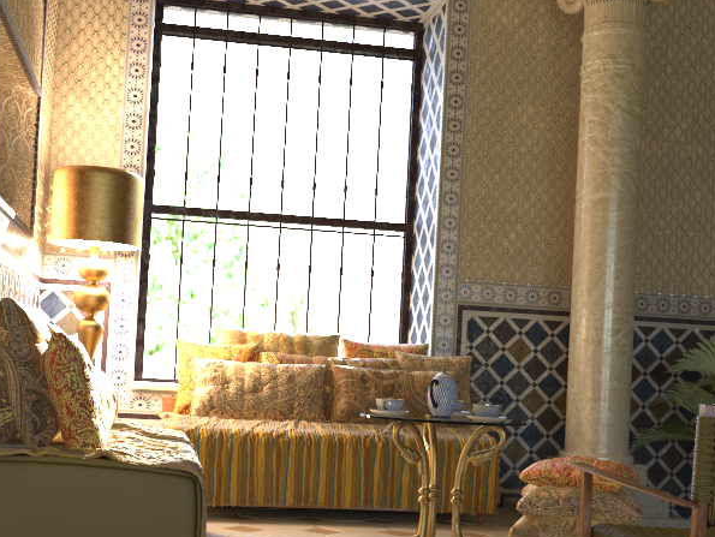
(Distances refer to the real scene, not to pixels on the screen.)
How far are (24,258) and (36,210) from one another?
29.5 inches

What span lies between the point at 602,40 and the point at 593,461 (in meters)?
3.99

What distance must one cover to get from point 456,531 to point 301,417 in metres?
2.67

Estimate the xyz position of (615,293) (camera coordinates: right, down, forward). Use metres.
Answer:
(2.33, 0.23, 9.64)

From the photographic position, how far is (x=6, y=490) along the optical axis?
16.4 ft

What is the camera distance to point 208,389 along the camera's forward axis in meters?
9.04

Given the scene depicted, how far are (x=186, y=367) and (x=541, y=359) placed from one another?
349cm

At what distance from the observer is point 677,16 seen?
11.0m

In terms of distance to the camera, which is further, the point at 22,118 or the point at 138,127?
the point at 138,127

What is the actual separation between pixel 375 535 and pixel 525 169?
13.8ft

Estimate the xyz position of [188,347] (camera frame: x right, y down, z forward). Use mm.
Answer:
(-1501, 704, 9370)

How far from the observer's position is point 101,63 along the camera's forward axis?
9.87 meters

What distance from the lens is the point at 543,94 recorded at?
35.0ft

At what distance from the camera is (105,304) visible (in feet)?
29.0

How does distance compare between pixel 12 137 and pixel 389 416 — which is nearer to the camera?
pixel 389 416

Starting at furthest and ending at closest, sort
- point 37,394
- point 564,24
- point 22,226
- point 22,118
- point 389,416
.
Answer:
point 564,24 → point 22,118 → point 22,226 → point 389,416 → point 37,394

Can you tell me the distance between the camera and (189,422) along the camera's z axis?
28.4 feet

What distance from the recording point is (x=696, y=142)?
35.9 feet

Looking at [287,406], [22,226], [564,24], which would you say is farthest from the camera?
[564,24]

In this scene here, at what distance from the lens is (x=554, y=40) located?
10.7m

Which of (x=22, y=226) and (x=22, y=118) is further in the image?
(x=22, y=118)

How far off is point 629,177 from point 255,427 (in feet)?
13.4

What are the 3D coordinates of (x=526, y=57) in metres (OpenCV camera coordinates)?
(1.67, -2.07, 10.67)
